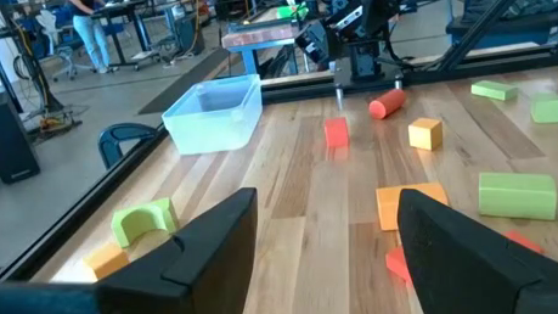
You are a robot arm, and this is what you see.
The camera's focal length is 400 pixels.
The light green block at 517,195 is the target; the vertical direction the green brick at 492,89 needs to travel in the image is down.
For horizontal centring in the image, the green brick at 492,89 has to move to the left.
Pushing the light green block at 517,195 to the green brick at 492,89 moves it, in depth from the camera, farther
